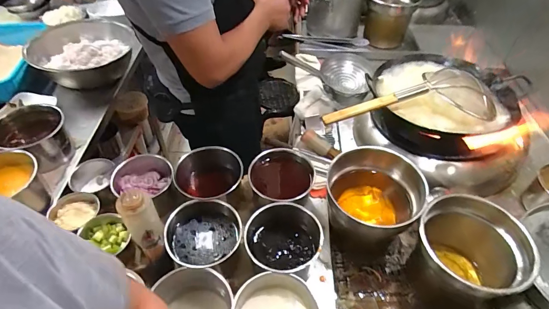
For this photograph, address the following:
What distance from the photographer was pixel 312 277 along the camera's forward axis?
0.801 metres

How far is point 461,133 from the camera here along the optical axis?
0.943 meters

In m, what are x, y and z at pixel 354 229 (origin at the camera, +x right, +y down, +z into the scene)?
(0.195, 0.182, 0.824)

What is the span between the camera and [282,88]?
178.0 cm

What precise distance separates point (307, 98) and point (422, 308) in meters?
0.686

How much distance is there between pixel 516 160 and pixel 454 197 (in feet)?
1.075

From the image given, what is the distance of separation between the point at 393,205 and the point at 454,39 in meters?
0.696

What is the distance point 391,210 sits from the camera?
2.794 ft

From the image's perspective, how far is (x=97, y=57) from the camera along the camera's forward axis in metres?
1.095

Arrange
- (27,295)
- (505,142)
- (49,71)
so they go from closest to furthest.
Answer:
(27,295), (505,142), (49,71)

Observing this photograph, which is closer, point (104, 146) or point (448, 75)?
point (448, 75)

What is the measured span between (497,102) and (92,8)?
56.97 inches

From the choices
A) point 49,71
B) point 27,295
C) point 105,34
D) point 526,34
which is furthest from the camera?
point 526,34

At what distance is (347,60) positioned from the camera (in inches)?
52.82

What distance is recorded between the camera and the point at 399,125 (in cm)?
101.5

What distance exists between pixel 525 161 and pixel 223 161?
89.2 cm

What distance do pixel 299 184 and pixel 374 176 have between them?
19.6cm

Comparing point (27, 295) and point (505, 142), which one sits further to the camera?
point (505, 142)

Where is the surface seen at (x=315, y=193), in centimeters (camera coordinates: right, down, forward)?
(11.4, 10.8, 94.7)

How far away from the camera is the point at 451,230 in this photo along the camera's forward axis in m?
0.814

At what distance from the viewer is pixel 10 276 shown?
214 millimetres

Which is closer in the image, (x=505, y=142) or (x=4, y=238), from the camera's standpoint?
(x=4, y=238)

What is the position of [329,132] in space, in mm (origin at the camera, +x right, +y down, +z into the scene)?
(196, -79, 1198)
